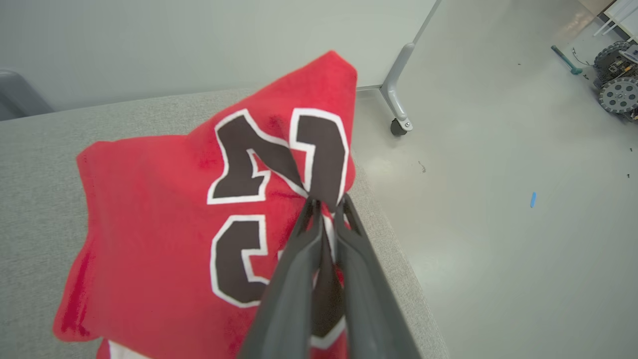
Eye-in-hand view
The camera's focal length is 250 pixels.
1. whether the spot at (194, 104) is farther from the viewer than the spot at (58, 250)
yes
2. Which is more close to camera, the spot at (111, 122) or the spot at (49, 167)? Reply in plain English.
The spot at (49, 167), it seems.
3. Looking at this photo, what's the depth of the spot at (74, 194)? Reply in plain English.
That's 227 mm.
4. If I drew a straight line from the spot at (176, 123) to the spot at (74, 194), how long would it be? Reply in plain English.
The distance is about 122 mm.
5. does the camera sit more than 500 mm from the spot at (72, 127)
no
6. How far is the spot at (49, 167) to the spot at (111, 122)? Reply in plain English.
About 75 mm.
7. Depth of the spot at (176, 123) from the viewer? Reply in plain English.
294 mm, roughly.
8. Compute the norm of the vector from the spot at (194, 104) to the spot at (58, 250). Reply in plain English.
Close to 207 mm.
